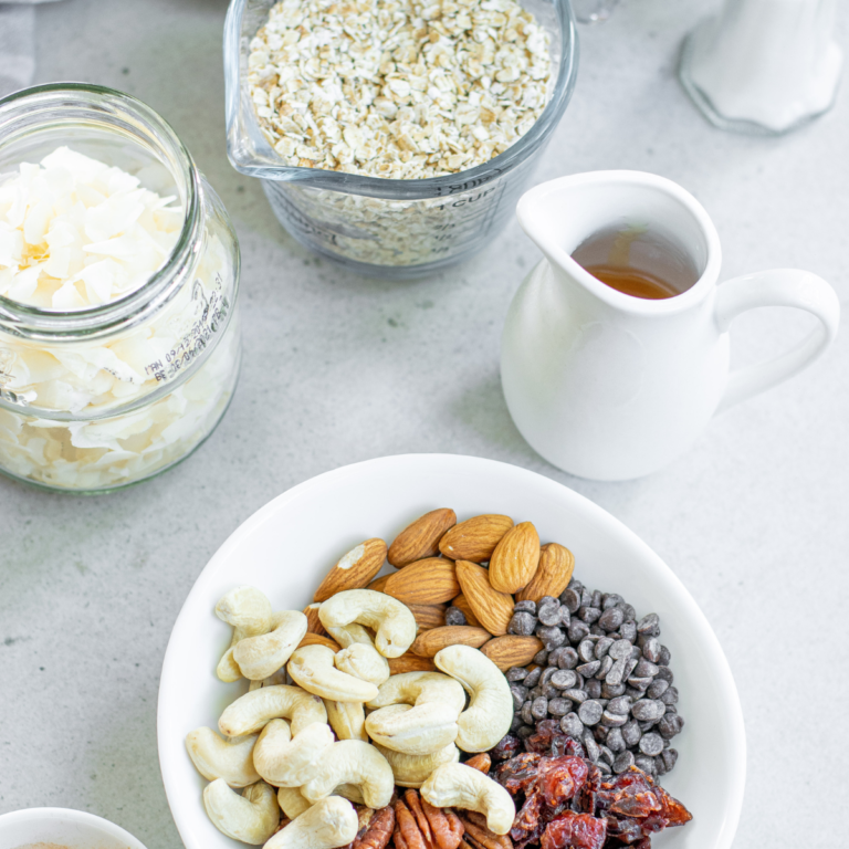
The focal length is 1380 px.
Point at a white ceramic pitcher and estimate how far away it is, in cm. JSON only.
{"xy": [630, 344], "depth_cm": 35.5}
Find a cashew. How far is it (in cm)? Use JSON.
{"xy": [271, 709], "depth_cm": 36.0}
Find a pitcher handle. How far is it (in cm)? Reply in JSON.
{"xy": [776, 296], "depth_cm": 35.2}
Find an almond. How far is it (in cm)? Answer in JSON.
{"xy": [448, 639], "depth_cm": 37.5}
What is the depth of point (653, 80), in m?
0.475
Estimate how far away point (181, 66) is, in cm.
46.8
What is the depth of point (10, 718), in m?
0.402
